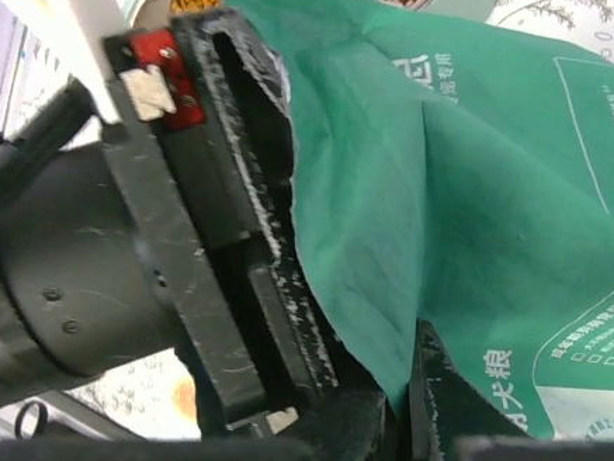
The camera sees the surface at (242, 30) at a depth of 12.7 centimeters.
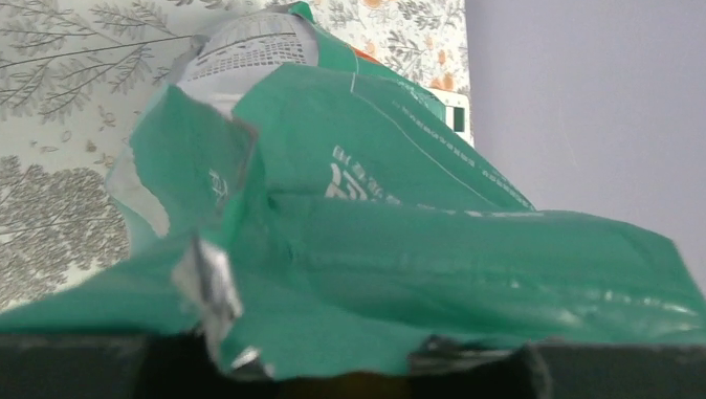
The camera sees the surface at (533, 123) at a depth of 71.3 centimeters.
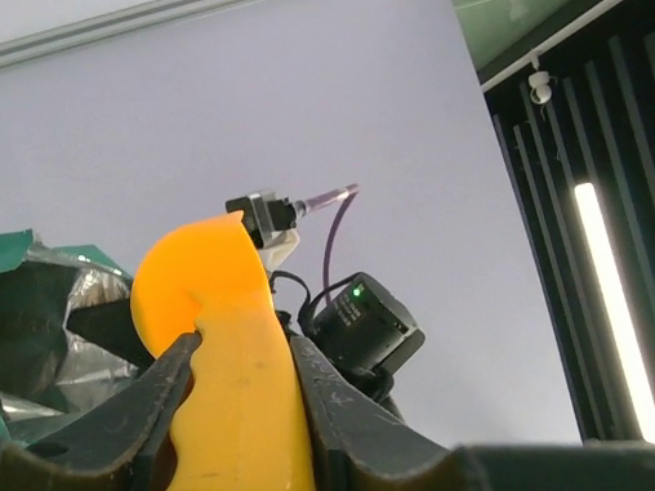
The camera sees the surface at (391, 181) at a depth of 96.0 centimeters.
